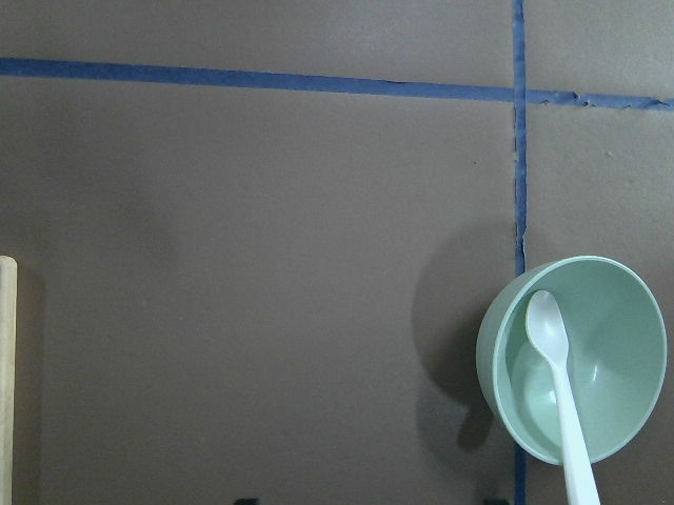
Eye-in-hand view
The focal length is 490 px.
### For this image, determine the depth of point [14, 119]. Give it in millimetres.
270 mm.

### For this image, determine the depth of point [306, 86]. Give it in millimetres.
312 mm.

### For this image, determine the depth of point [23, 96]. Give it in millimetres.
271 mm.

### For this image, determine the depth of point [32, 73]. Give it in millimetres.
271 mm.

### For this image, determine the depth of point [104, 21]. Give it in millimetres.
280 mm.

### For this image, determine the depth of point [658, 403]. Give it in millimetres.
398 mm.

